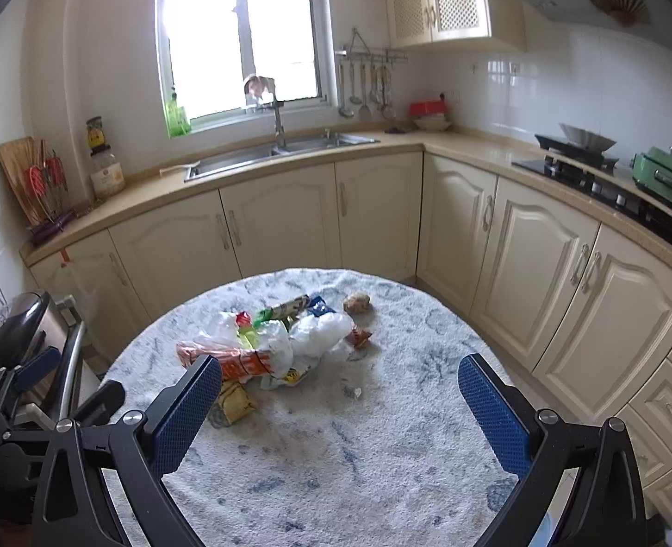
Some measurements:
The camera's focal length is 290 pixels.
Q1. What distance is the point at (364, 60) from the camera at? Report lengths in metres.
A1. 1.348

Q2. Tell me the distance from the viewpoint to the point at (482, 318). Report lengths in metres.
A2. 1.131

Q3. Length of the straight line joining the point at (148, 319) and the point at (271, 127)? Report lengths in metres.
A3. 1.101

Q4. Could you work out the distance between the point at (207, 443) and the point at (311, 394)? Report lengths in metres.
A4. 0.135

Q5. Compute the norm of the vector from the point at (482, 318) to the point at (364, 60). Report lengths in metres.
A5. 1.556

Q6. What's nearer the camera in this picture, the point at (311, 394) or the point at (148, 319)?
A6. point at (311, 394)

Q7. Estimate how far from the lens the point at (207, 443) is. Report lengths in metres.
A7. 0.249

Q8. How far does the camera sit from the point at (271, 127)? Report lengths in metres.
A8. 1.331

